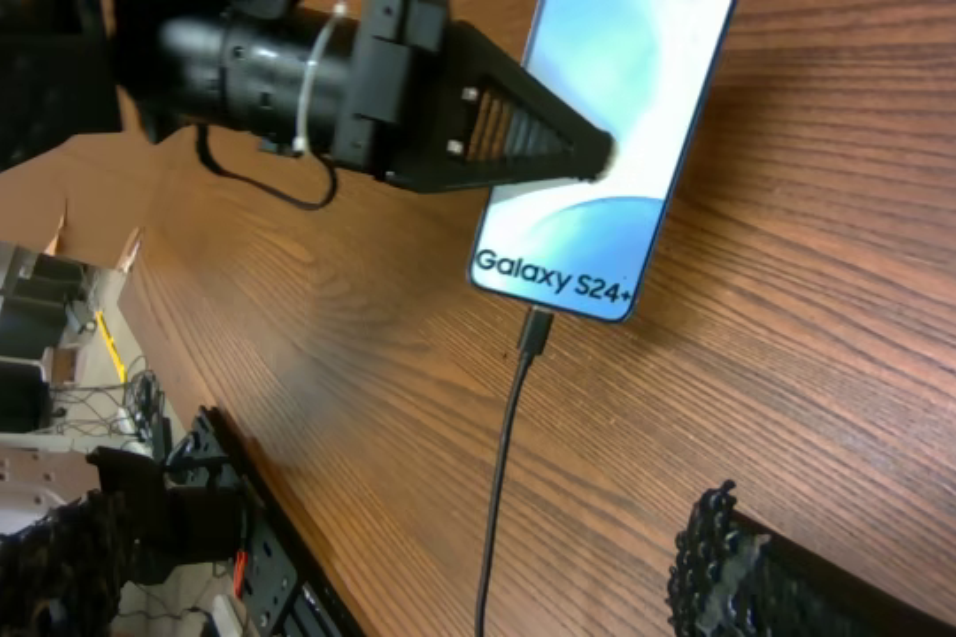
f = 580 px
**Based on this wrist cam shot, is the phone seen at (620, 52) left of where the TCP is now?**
no

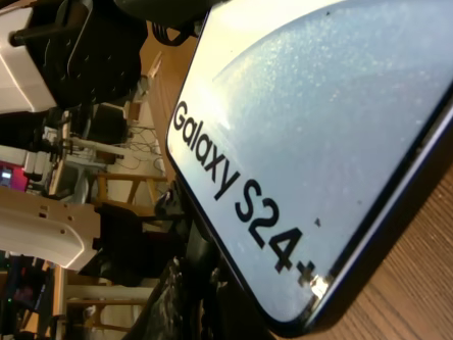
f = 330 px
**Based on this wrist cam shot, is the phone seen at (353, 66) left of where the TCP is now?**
no

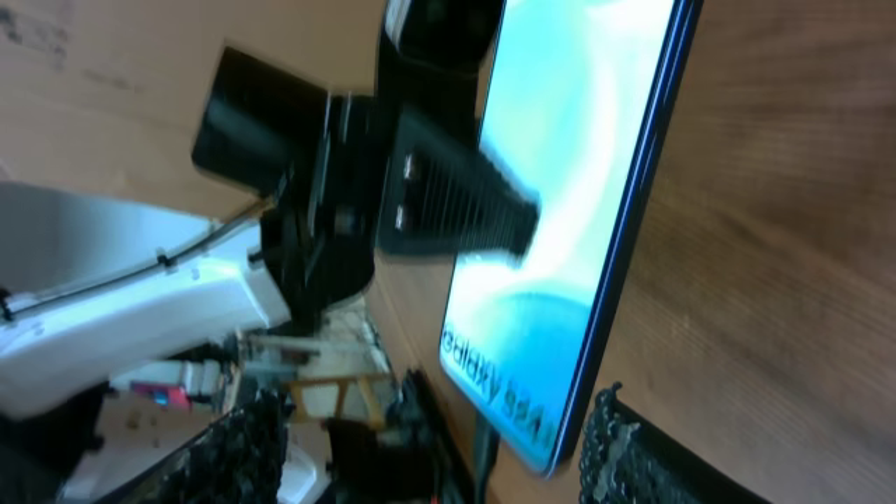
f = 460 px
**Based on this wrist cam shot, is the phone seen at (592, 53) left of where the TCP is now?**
no

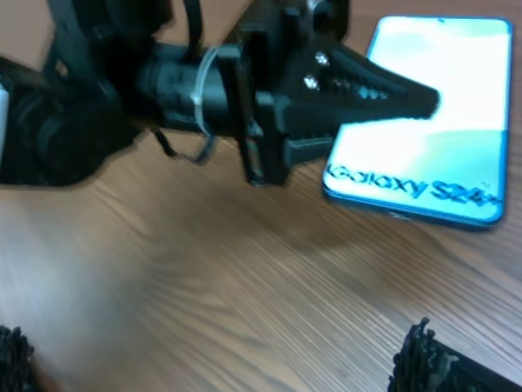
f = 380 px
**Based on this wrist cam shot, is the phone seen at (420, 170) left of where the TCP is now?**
no

